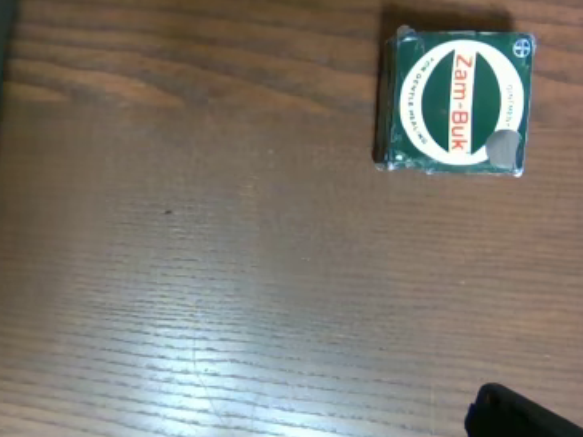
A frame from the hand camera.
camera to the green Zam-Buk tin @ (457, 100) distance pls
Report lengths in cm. 24.9
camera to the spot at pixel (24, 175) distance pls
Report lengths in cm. 25.6
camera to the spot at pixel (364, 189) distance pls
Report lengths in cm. 27.2
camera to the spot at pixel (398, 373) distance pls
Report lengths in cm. 28.1
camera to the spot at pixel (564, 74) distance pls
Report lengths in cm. 27.7
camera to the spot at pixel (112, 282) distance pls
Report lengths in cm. 26.4
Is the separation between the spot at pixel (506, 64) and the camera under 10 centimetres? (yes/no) No.
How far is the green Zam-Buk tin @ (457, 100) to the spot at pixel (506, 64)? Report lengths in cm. 2.6
